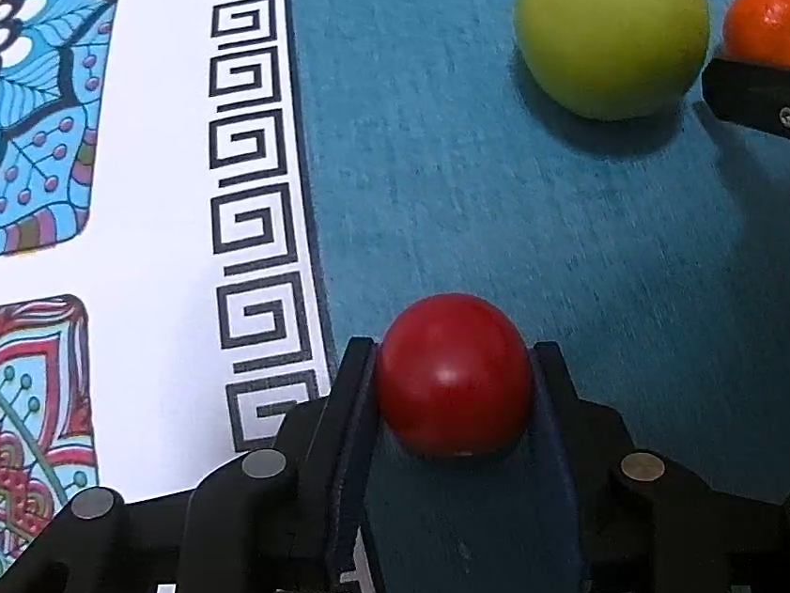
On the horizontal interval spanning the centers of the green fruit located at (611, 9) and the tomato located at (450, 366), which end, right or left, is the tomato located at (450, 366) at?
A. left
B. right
A

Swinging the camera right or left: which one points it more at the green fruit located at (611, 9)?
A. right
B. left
A

